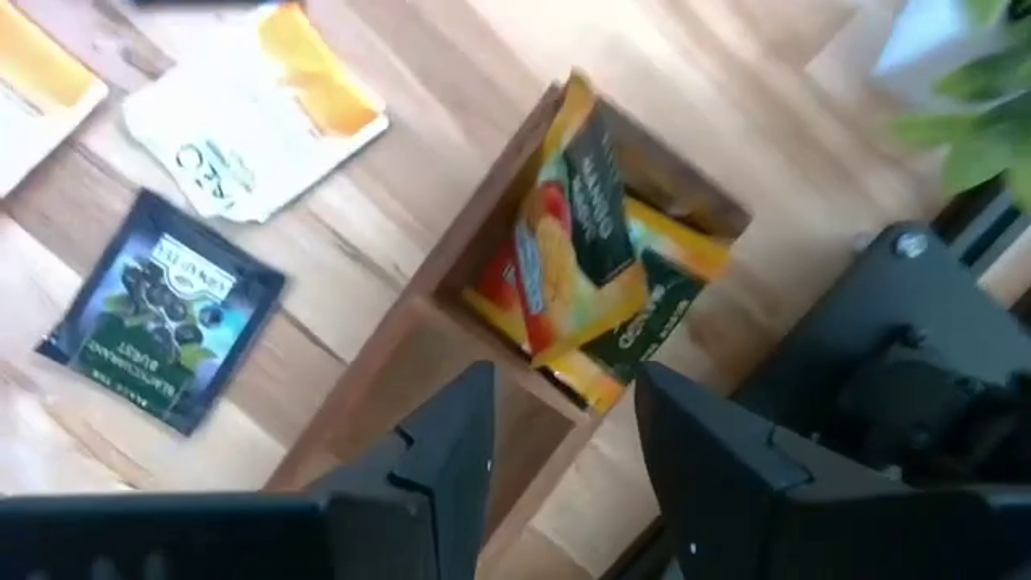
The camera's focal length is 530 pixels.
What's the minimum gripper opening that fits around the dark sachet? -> Roughly 6.6 cm.
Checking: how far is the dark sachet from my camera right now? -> Roughly 20.5 cm.
